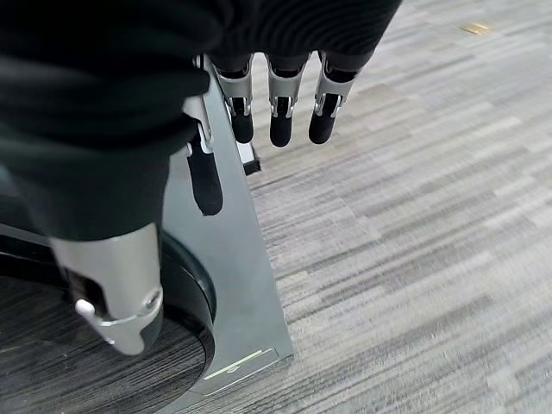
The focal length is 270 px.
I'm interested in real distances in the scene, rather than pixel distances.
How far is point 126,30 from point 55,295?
14.0 cm

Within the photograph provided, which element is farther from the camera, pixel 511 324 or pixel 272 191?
pixel 272 191

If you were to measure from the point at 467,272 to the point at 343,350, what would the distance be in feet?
1.03

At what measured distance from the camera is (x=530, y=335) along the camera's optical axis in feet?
1.58

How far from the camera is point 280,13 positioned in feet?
0.22

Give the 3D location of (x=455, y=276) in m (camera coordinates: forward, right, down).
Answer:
(0.571, 0.403, 0.120)

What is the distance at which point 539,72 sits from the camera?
3.234 feet

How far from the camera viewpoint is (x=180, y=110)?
6.1cm

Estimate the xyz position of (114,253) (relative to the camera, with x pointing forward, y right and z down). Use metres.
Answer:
(0.066, -0.036, 0.008)

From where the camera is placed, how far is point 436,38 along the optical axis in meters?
1.23

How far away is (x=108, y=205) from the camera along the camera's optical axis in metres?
0.06

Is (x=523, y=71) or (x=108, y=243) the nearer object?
(x=108, y=243)

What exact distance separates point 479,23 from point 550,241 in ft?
4.04

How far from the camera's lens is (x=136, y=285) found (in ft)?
0.25

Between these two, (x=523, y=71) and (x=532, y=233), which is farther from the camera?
(x=523, y=71)

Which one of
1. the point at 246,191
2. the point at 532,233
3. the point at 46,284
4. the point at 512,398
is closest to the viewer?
the point at 46,284

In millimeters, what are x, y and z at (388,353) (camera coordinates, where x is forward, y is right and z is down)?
(497, 228, 244)

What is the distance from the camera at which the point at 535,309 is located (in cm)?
50.7

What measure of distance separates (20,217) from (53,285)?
1.37 inches

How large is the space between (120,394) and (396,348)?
1.508 feet

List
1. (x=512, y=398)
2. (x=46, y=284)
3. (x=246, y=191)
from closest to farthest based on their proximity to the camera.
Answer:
1. (x=46, y=284)
2. (x=246, y=191)
3. (x=512, y=398)

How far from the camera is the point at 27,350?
156 mm

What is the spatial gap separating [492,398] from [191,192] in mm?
578
